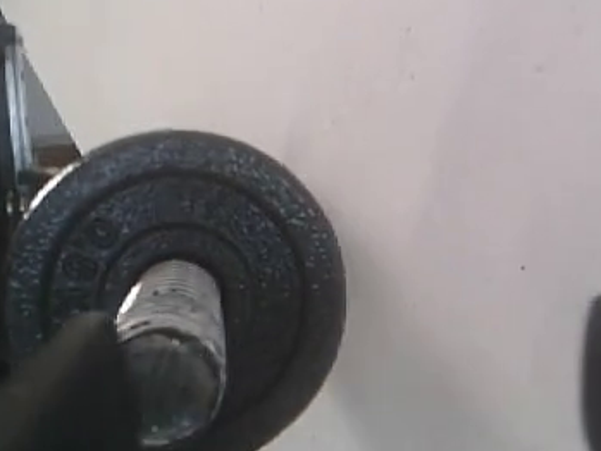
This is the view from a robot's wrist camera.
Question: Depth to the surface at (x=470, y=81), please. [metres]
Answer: 0.286 m

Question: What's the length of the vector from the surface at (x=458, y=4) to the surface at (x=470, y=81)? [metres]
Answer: 0.028 m

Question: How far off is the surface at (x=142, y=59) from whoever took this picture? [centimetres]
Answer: 53.1 cm

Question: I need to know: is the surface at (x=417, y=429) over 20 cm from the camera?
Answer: Yes

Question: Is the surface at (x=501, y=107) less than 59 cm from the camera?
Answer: Yes

